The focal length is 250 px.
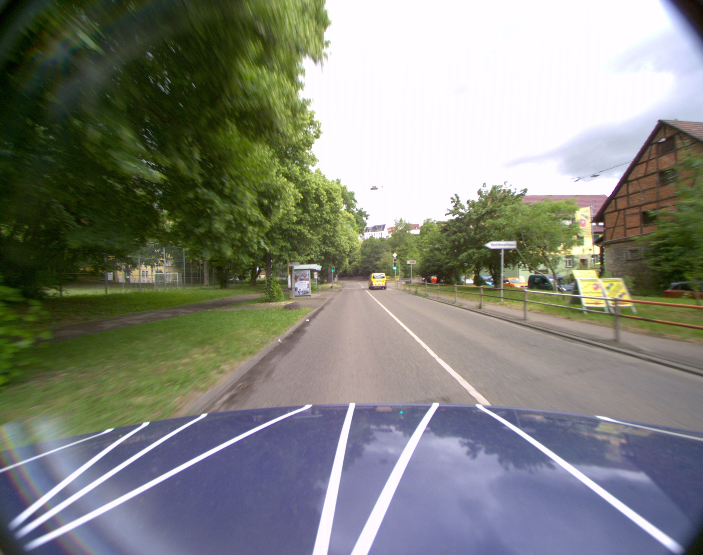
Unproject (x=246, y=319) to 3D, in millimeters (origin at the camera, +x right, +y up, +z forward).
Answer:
(-4132, -1514, 9595)

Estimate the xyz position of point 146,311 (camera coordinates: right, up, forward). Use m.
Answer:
(-10.68, -1.62, 12.76)

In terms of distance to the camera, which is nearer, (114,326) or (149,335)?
(149,335)

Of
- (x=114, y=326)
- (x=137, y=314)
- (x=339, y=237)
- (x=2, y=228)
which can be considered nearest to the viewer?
(x=2, y=228)

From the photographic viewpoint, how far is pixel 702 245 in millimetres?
6266

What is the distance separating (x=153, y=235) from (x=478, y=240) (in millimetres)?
18272

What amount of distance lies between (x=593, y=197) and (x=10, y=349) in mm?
58770

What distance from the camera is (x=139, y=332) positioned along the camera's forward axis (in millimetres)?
7780

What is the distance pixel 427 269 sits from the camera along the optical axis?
28623 millimetres

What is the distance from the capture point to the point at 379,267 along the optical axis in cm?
6651

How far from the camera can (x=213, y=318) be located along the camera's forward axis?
10323mm

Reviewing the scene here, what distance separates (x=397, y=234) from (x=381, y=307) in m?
62.4

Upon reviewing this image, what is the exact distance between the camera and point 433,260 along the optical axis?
28.6 metres

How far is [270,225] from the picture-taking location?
6.74 meters

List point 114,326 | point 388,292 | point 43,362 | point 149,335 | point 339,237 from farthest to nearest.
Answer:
point 339,237
point 388,292
point 114,326
point 149,335
point 43,362

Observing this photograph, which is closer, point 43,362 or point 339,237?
point 43,362

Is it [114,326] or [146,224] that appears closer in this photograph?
[146,224]

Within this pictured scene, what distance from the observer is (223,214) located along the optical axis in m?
4.45

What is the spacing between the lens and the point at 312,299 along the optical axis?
1904 centimetres

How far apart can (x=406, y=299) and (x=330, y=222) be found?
6.80m

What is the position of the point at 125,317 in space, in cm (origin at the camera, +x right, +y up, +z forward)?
(-1023, -168, 1108)

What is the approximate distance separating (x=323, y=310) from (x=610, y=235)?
2364 centimetres

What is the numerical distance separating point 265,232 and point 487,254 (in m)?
14.1
